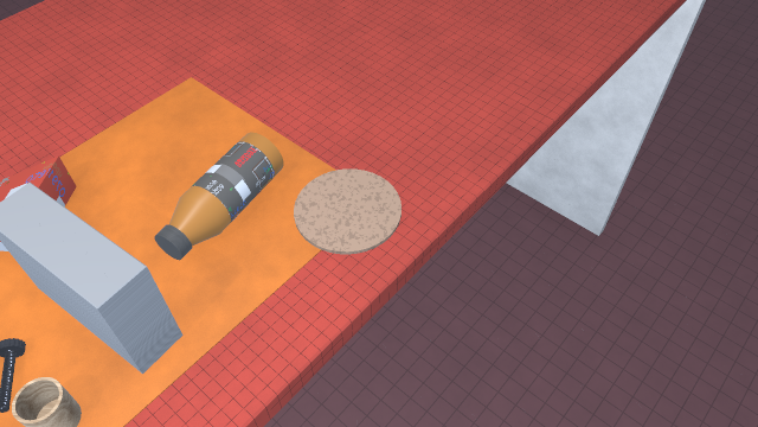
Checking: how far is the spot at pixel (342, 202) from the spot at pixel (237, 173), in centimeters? approx. 10 cm
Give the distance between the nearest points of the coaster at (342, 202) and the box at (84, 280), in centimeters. approx. 13 cm
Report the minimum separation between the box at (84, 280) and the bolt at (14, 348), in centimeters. approx. 4 cm
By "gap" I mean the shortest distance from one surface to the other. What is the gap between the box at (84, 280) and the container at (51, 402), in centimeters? approx. 4 cm
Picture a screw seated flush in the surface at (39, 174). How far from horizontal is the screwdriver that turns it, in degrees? approx. 62 deg
